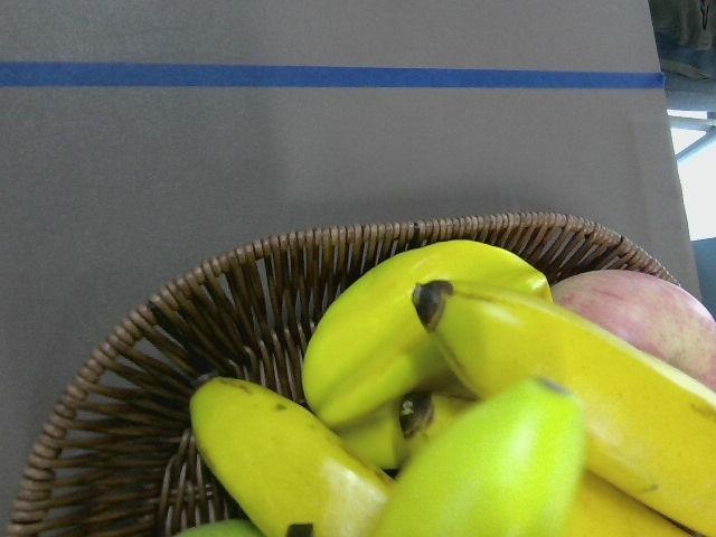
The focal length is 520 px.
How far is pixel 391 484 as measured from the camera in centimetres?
13.3

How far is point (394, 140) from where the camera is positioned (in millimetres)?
256

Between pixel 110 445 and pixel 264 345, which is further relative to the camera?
pixel 264 345

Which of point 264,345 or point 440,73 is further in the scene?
point 440,73

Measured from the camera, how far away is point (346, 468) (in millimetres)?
140

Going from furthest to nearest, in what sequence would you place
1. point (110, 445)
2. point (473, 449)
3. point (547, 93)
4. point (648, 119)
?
point (648, 119) > point (547, 93) > point (110, 445) > point (473, 449)

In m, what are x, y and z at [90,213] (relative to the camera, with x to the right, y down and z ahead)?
(-0.108, -0.022, 0.207)

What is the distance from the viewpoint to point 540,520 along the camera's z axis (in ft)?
0.308

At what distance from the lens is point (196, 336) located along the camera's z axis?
7.71 inches

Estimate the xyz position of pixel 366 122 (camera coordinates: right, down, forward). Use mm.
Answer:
(4, -70, 251)

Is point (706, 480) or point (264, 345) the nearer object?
point (706, 480)

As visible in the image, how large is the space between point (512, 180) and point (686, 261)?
13.0 cm

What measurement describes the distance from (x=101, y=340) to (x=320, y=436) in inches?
4.22

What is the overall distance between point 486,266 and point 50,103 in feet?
0.596

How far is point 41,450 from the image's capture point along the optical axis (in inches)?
6.42

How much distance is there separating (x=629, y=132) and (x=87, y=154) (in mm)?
291

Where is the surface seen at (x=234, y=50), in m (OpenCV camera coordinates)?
(-0.056, -0.098, 0.233)

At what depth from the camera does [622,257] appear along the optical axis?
0.242 meters

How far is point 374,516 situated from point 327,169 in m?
0.159

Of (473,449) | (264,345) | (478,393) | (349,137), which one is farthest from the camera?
(349,137)

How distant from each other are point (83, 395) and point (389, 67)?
0.199 metres

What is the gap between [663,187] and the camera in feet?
1.030

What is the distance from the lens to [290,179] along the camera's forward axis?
236 mm
